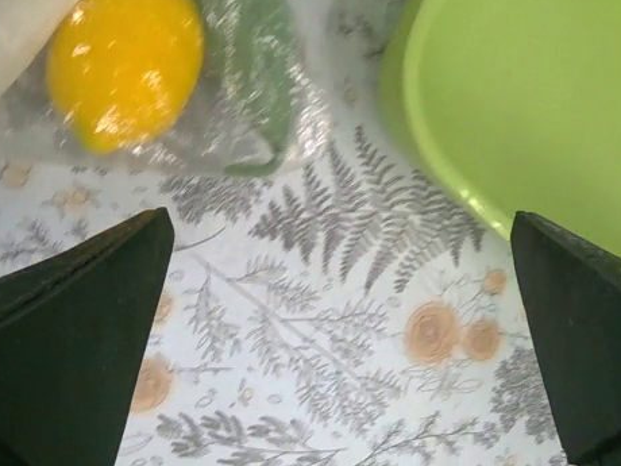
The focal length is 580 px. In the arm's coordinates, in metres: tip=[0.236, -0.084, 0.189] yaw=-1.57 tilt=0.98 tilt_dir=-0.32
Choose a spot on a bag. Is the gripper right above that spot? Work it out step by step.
Bag: at (84, 108)
Spot straight below the gripper: (200, 193)
Gap right in the picture ≈ -0.058 m
Gap up in the picture ≈ 0.038 m
Picture right, in the arm's axes = (cos(yaw), sin(yaw)) = (cos(-1.57), sin(-1.57)) = (0.001, -1.000)
Picture up, in the arm's axes = (-sin(yaw), cos(yaw)) = (1.000, 0.001)
Move = gap right × picture right + gap up × picture up = -0.058 × (0.001, -1.000) + 0.038 × (1.000, 0.001) = (0.038, 0.058) m
Target = tip + move = (0.236, -0.084) + (0.038, 0.058) = (0.274, -0.026) m
Distance to move = √(0.038² + 0.058²) = 0.069 m
Lined up (within 0.02 m)? 0.069 ≥ 0.02, so no
